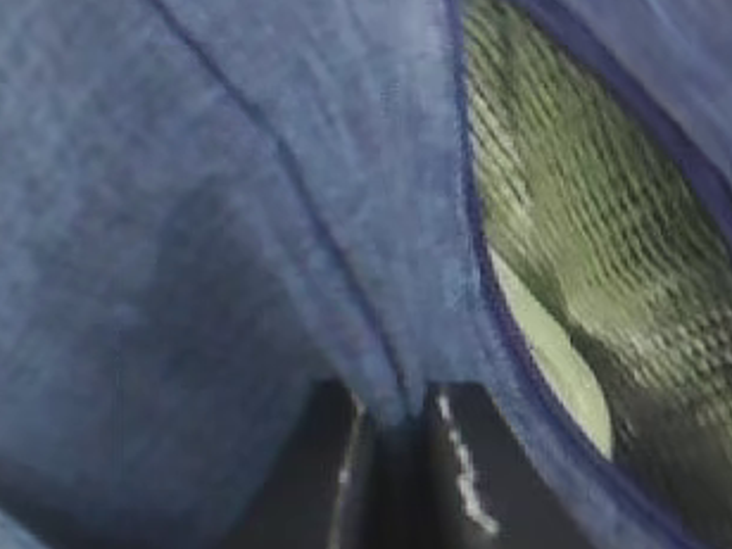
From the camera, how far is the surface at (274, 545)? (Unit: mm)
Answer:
88 millimetres
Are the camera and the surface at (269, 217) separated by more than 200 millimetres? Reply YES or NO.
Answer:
NO
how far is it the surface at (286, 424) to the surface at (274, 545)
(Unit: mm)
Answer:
33 millimetres
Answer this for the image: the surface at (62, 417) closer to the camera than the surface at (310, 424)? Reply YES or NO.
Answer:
NO
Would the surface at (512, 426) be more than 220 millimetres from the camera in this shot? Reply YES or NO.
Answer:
NO
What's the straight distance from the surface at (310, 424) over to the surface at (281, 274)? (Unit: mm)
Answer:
14 millimetres
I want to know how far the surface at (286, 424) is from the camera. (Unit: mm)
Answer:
120 millimetres
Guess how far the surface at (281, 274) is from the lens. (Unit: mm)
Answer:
111 millimetres
